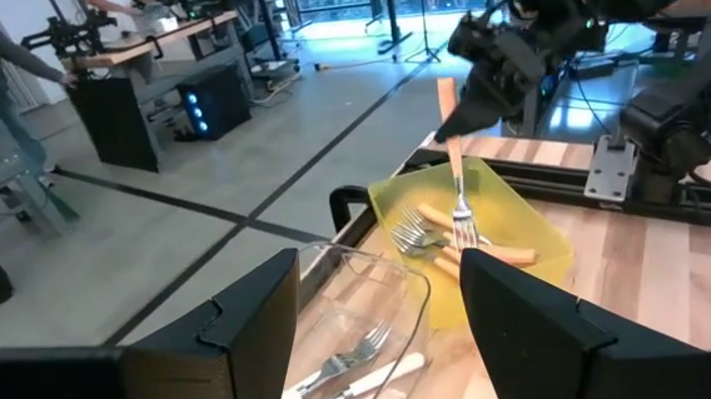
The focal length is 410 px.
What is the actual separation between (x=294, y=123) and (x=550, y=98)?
6.245 ft

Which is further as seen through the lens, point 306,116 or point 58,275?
point 306,116

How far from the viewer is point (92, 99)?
10.003ft

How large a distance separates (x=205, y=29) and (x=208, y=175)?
1.399 meters

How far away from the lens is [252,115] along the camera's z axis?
3682 millimetres

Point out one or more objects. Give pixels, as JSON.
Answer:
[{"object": "silver-headed fork", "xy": [456, 183]}]

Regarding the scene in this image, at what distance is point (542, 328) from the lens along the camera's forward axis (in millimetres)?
71

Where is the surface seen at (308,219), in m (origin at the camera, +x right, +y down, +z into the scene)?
(-0.258, 0.108, 2.201)

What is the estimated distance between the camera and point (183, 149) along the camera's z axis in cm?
333.9

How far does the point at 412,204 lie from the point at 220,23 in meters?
3.399

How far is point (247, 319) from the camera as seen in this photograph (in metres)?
0.067

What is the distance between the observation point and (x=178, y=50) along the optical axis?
363.4cm

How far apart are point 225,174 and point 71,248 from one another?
40.88 inches

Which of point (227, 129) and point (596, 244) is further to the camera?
point (227, 129)

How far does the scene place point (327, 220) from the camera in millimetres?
2160

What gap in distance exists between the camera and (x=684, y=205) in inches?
21.61

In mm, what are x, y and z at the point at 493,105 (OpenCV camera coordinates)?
(145, -99, 432)

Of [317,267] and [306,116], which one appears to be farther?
[306,116]
